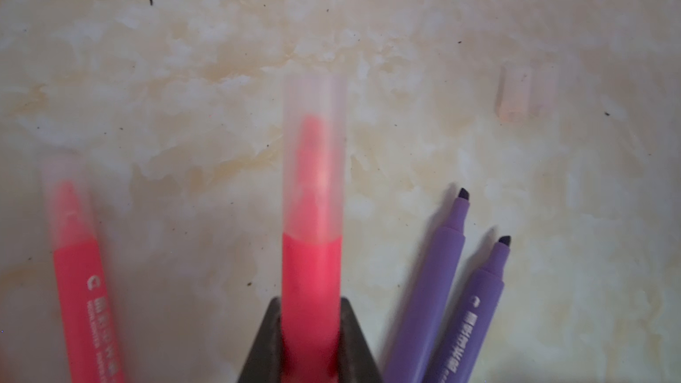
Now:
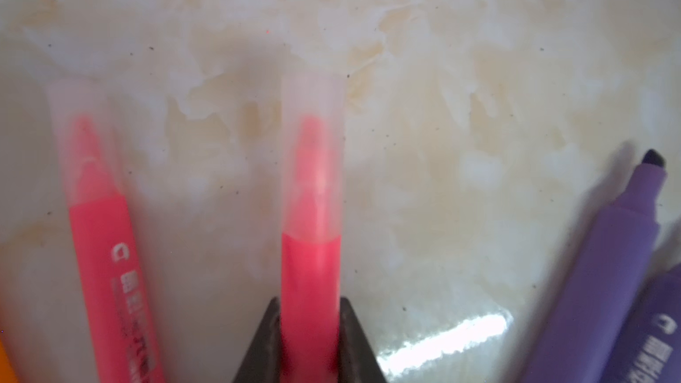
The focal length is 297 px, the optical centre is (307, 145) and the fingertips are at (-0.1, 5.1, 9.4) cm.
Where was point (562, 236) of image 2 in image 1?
[414, 249]
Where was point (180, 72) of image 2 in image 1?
[143, 145]
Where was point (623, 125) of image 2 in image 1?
[448, 173]
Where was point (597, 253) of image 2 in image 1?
[433, 258]
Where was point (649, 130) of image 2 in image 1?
[464, 175]
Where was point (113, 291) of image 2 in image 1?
[88, 314]
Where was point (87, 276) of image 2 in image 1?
[66, 303]
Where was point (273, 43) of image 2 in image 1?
[214, 123]
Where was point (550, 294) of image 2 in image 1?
[409, 290]
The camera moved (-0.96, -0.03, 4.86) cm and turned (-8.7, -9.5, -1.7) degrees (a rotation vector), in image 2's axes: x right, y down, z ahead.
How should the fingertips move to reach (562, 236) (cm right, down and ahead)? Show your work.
In image 1: (414, 249)
Lens distortion: small
With the camera's turn undone = (414, 249) rotated by (8.7, 9.5, 1.7) degrees = (465, 210)
Parallax in x = 465 - 562 = -97 px
Pixels from centre = 465 - 307 = 158 px
Depth = (focal length × move right - pixels from centre × move ahead) / parallax = (297 × (-0.96) - 158 × 4.86) / (-97) = (-285.12 - 767.88) / (-97) = -1053 / (-97) = 10.9 cm
Right of the camera ≈ 9.4 cm
Down from the camera ≈ 3.1 cm
From the fingertips = (right, down, depth) - fingertips = (9.4, 3.1, 10.9) - (-0.1, 5.1, 9.4) = (9.5, -2.0, 1.5) cm
Between the fingers? no
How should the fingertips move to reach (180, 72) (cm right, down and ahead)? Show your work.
In image 1: (143, 145)
Lens distortion: small, but non-square pixels can throw off triangulation
Depth ≈ 10.6 cm
Right of the camera = (x - centre x) × depth / focal length = (180 - 307) × 10.6 / 297 = -4.5 cm
Down from the camera = (y - centre y) × depth / focal length = (72 - 145) × 10.6 / 297 = -2.6 cm
From the fingertips = (right, down, depth) - fingertips = (-4.5, -2.6, 10.6) - (-0.1, 5.1, 9.4) = (-4.4, -7.7, 1.2) cm
Between the fingers? no
